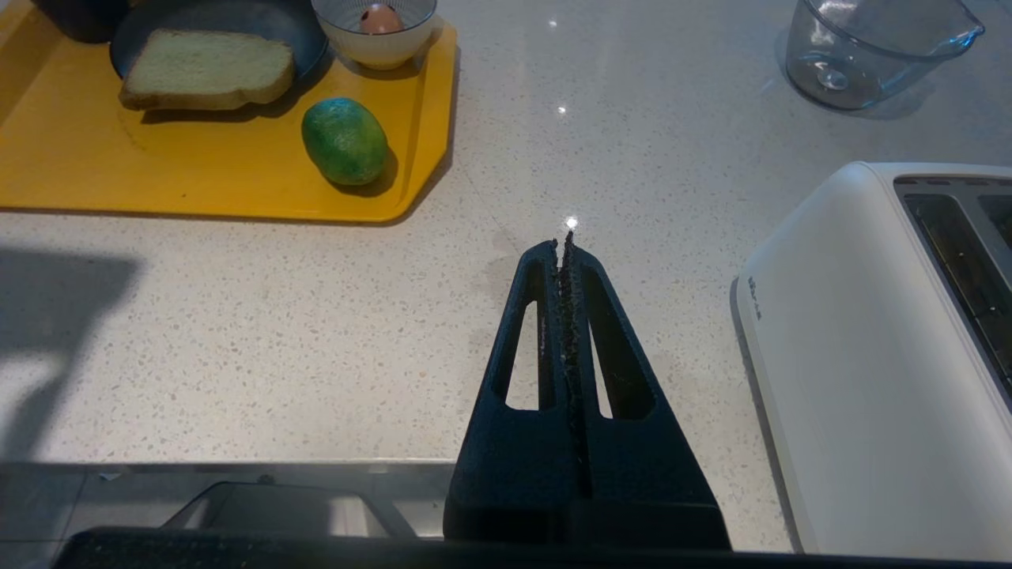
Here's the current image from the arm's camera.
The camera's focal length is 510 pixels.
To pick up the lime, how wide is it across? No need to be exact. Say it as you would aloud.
fifty-nine millimetres
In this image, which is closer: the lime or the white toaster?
the white toaster
